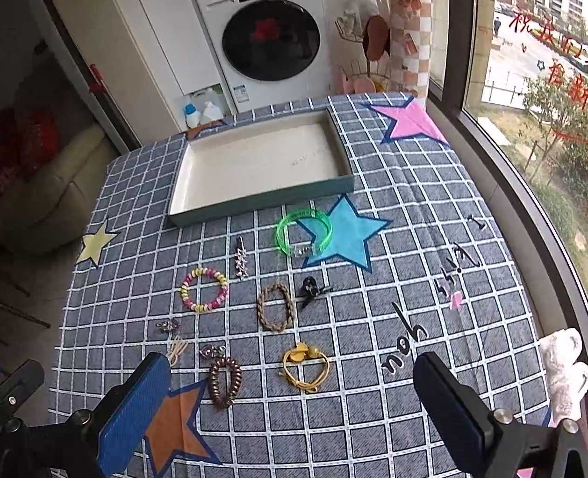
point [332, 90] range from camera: 152.6 centimeters.
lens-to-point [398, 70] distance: 101.2 centimeters.
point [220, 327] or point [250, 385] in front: Point [250, 385].
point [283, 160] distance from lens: 49.1 centimeters.
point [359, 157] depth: 46.8 centimeters.
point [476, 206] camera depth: 37.6 centimeters.
